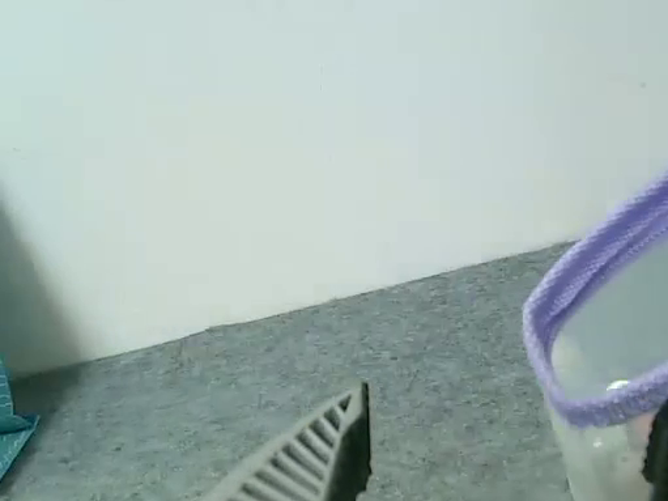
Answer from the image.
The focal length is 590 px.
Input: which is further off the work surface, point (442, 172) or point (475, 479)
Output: point (442, 172)
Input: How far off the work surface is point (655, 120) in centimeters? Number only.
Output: 9.4
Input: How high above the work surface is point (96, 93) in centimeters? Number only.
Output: 20.6
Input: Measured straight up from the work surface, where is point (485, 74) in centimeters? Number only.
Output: 16.2
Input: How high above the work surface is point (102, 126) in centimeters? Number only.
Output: 18.4
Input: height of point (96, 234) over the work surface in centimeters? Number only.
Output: 10.7
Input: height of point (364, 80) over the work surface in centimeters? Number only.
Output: 17.7
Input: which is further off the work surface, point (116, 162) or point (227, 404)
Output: point (116, 162)
